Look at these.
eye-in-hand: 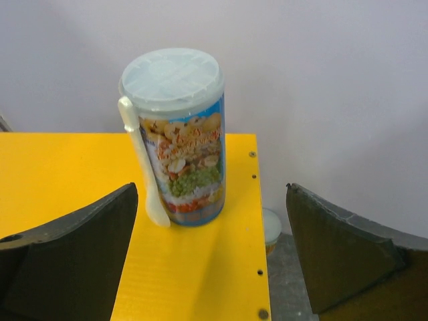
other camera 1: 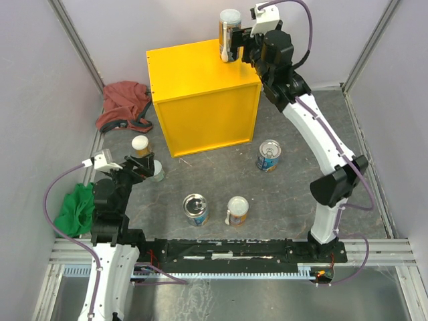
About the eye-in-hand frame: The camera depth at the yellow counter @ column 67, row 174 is 29.9 cm.
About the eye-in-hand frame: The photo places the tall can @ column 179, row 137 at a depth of 16.2 cm.
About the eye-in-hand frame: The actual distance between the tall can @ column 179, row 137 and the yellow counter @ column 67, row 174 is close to 20.3 cm.
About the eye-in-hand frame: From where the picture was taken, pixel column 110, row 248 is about 10.9 cm away.
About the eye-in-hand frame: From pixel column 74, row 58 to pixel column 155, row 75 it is 35.8 cm.
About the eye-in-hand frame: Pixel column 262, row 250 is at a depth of 23.2 cm.
